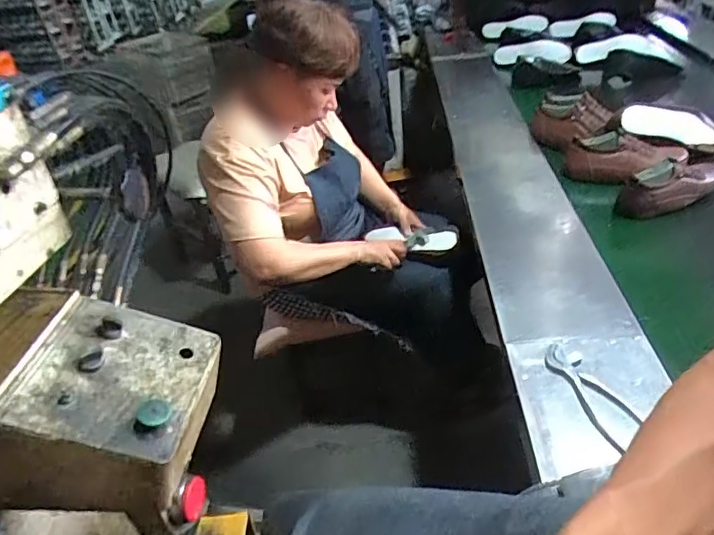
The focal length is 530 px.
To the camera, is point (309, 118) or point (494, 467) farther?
point (494, 467)

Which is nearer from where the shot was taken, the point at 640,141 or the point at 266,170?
the point at 266,170

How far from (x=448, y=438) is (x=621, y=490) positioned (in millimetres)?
1303

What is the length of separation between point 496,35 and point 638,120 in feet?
4.988

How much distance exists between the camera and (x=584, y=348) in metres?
0.829

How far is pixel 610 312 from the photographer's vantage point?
2.921 feet

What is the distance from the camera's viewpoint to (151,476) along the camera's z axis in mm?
698

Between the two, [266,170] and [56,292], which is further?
[266,170]

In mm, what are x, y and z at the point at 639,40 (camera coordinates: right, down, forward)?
(1261, -1013, 2305)

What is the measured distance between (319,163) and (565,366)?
28.70 inches

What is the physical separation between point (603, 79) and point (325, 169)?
1506 mm

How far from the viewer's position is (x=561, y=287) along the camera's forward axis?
960 millimetres

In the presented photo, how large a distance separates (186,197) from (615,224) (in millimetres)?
1361

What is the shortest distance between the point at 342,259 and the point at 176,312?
110.6 cm

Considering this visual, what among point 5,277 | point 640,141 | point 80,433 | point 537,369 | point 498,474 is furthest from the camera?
point 498,474

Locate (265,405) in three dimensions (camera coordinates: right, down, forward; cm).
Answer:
(-26.3, 39.7, 153.1)

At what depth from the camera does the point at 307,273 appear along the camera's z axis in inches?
45.47

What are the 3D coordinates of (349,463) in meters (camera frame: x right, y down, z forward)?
(-0.021, 0.575, 1.546)

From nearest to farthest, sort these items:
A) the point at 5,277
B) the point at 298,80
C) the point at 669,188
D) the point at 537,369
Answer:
the point at 5,277
the point at 537,369
the point at 298,80
the point at 669,188

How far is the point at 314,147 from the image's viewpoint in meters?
1.288

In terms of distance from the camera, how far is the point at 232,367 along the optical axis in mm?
1452

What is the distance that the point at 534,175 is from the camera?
1.379m

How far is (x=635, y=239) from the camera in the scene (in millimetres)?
1146
